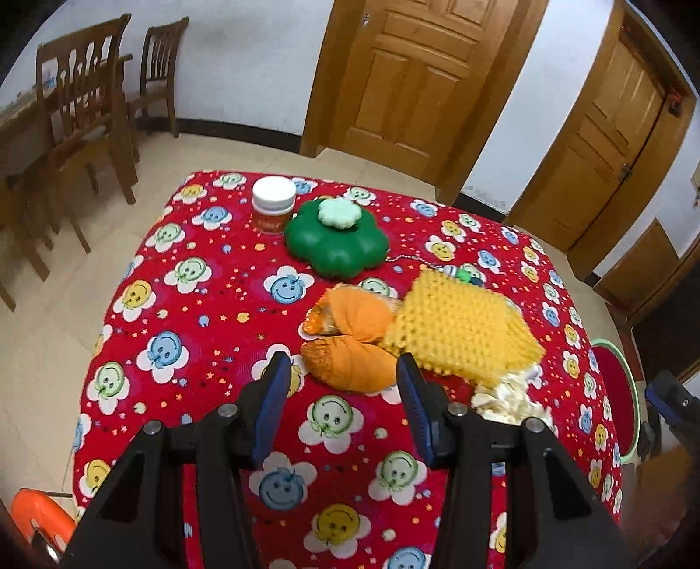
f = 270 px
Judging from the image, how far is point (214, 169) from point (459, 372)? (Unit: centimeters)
151.0 centimeters.
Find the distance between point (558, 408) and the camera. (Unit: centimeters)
19.0 centimeters.
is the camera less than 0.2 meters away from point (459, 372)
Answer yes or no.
Yes.
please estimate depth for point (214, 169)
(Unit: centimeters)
122.8 centimeters.
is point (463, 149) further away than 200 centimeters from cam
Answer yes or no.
No.
